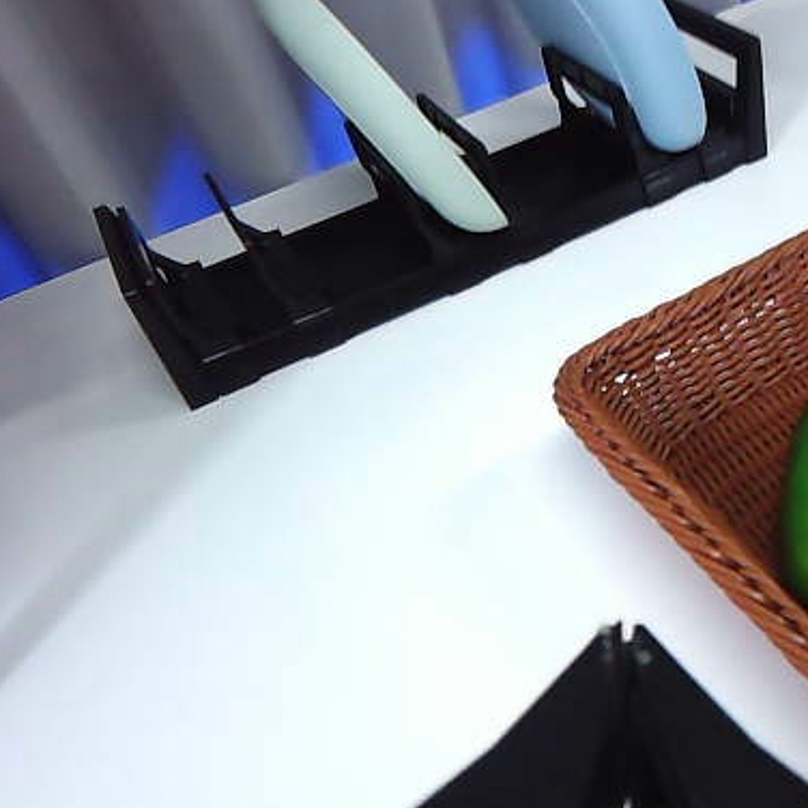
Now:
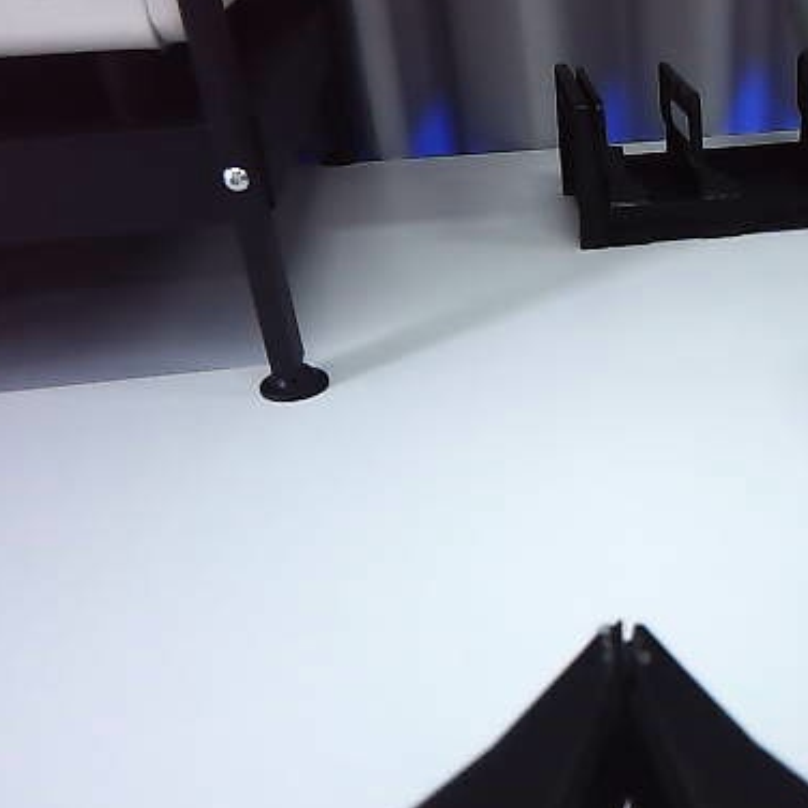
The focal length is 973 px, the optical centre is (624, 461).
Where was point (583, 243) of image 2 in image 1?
[190, 403]
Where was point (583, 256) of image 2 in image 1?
[191, 422]
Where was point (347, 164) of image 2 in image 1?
out of view
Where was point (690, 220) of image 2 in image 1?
[290, 344]
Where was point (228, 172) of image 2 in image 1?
out of view
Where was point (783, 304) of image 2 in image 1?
[398, 432]
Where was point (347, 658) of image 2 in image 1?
out of view
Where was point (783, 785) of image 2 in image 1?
on the gripper
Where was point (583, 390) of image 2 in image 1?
[229, 623]
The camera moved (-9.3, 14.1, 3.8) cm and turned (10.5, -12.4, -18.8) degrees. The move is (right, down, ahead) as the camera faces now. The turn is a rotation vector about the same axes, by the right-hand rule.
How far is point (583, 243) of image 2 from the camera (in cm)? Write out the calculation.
Match in image 1: (190, 403)
Lens distortion: small
Without the rotation = (190, 403) rotated by (-10.5, 12.4, 18.8) degrees = (432, 483)
Parallax in y = 483 - 243 = 240 px
Pixels from centre = 483 - 461 = 22 px
Depth = (focal length * move down - pixels from centre * move ahead) / parallax = (973 * 14.1 - 22 * 3.8) / 240 = (13719.3 - 83.6) / 240 = 13635.7 / 240 = 56.8 cm
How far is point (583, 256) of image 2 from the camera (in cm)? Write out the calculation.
Match in image 1: (191, 422)
Lens distortion: small
Without the rotation = (191, 422) rotated by (-10.5, 12.4, 18.8) degrees = (427, 499)
Parallax in y = 499 - 256 = 243 px
Pixels from centre = 499 - 461 = 38 px
Depth = (focal length * move down - pixels from centre * move ahead) / parallax = (973 * 14.1 - 38 * 3.8) / 243 = (13719.3 - 144.4) / 243 = 13574.9 / 243 = 55.9 cm
